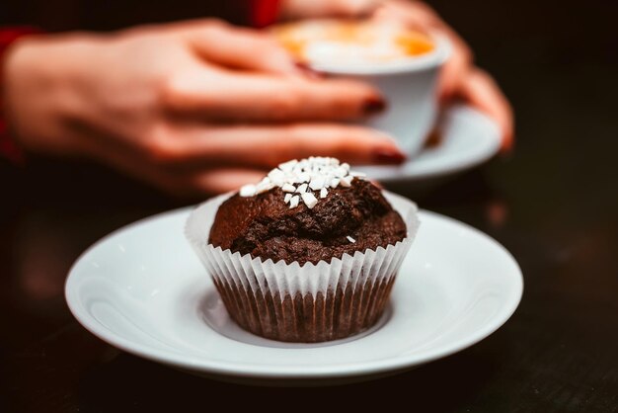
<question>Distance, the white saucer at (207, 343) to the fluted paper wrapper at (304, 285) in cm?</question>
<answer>approx 3.7 centimetres</answer>
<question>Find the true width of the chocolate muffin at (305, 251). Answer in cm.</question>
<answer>Just about 6.9 centimetres.</answer>
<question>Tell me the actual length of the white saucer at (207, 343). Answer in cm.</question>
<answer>Roughly 14.6 centimetres at its longest.</answer>
